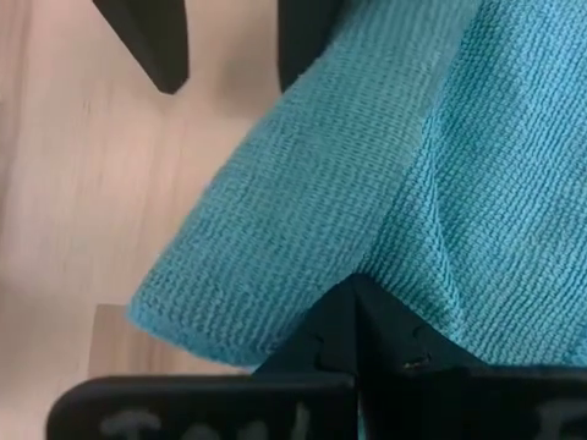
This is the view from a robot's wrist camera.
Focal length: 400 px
The surface at (x=76, y=326) from the surface at (x=305, y=287), distance? A rough figure will do.
=> 6 centimeters
Distance, the surface at (x=341, y=229) to the surface at (x=571, y=247)? A rough figure will do.
=> 5 centimeters
How much distance separates the camera from the surface at (x=305, y=287)? A rough figure will do.
=> 9 centimeters
What's the spatial distance between the surface at (x=325, y=271) and the surface at (x=503, y=264)? A rough figure will do.
=> 4 centimeters
What's the depth of the surface at (x=571, y=247) in this frame? A rough figure will do.
=> 9 centimeters
How far is the surface at (x=503, y=264) from where the picture was taken? A rough figure will do.
=> 9 centimeters
Need depth of the surface at (x=197, y=274) from the camera. A rough figure will do.
=> 9 centimeters
